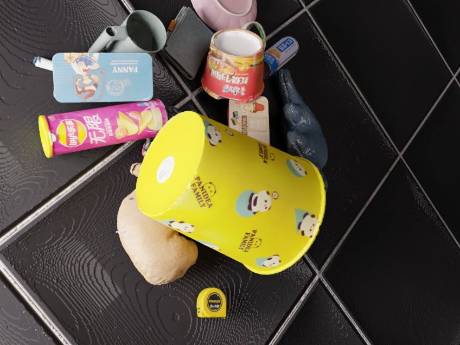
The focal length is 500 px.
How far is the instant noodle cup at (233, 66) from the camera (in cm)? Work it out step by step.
Edge pixels: (245, 23), (245, 103)
Physical size: about 16.7 cm
Size in the image = 103 - 23 = 80 px
Depth = focal length * physical size / size in the image = 500 * 16.7 / 80 = 104.4 cm
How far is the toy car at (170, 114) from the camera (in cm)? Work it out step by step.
Edge pixels: (176, 108), (141, 152)
Physical size: about 11.0 cm
Size in the image = sqrt((176 - 141)^2 + (152 - 108)^2) = 56 px
Depth = focal length * physical size / size in the image = 500 * 11.0 / 56 = 98.2 cm
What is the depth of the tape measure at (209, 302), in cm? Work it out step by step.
Edge pixels: (196, 303), (226, 303)
Physical size: about 5.8 cm
Size in the image = 226 - 196 = 30 px
Depth = focal length * physical size / size in the image = 500 * 5.8 / 30 = 96.7 cm
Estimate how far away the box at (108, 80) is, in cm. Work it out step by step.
Edge pixels: (53, 77), (153, 78)
Physical size: about 17.6 cm
Size in the image = sqrt((153 - 53)^2 + (78 - 77)^2) = 100 px
Depth = focal length * physical size / size in the image = 500 * 17.6 / 100 = 88.0 cm
